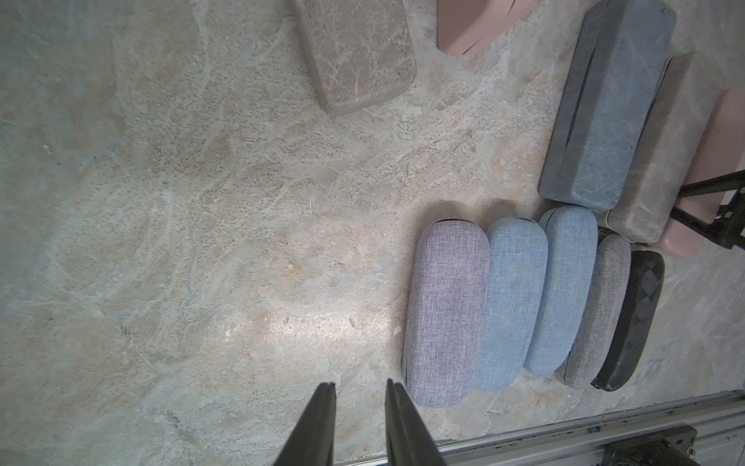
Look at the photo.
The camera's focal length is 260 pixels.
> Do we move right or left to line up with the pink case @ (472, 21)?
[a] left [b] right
b
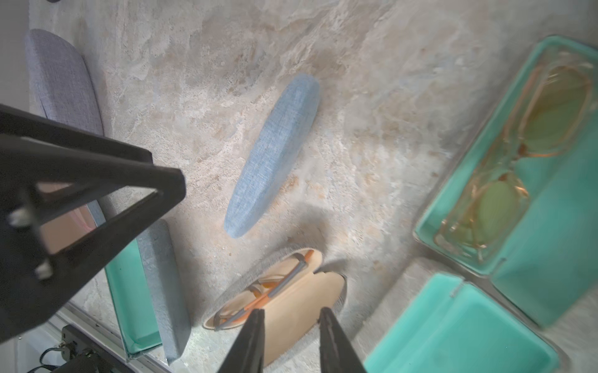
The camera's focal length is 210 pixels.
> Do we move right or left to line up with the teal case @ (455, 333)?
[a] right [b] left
a
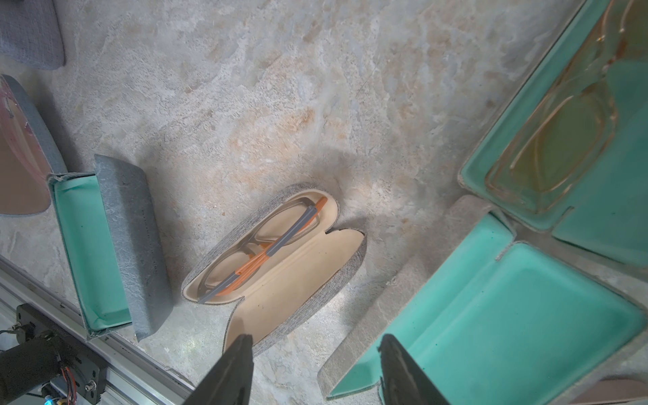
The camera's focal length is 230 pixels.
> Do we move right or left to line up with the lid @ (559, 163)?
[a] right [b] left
a
